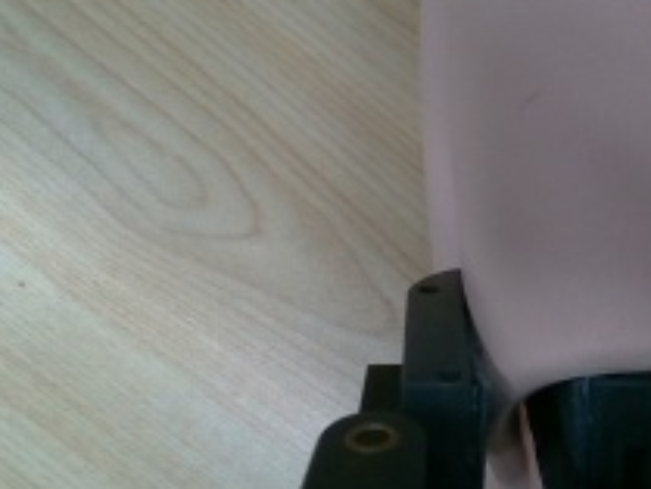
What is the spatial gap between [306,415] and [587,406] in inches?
3.52

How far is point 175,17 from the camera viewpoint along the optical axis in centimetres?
15.8

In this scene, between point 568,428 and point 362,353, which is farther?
point 362,353

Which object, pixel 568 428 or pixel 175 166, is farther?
pixel 175 166

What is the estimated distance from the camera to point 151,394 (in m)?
0.16

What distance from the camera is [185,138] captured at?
15.7cm

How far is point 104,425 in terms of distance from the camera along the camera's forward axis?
158 millimetres

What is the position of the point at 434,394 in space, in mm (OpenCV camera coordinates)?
(12, 17, 74)

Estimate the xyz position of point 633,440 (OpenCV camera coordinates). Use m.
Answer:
(0.034, 0.022, 0.069)

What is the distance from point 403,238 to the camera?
14.8 centimetres

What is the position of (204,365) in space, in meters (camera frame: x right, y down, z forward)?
(-0.026, 0.027, 0.155)

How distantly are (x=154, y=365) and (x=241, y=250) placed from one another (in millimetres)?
32

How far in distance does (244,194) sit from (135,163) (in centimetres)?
2.5

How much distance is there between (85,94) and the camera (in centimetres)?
16.1

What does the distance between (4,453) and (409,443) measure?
126mm

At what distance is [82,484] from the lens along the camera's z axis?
0.16 m

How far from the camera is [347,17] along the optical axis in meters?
0.15

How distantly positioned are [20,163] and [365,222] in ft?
0.26

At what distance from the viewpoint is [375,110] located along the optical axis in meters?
0.15

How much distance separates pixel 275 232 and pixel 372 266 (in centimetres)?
2.2
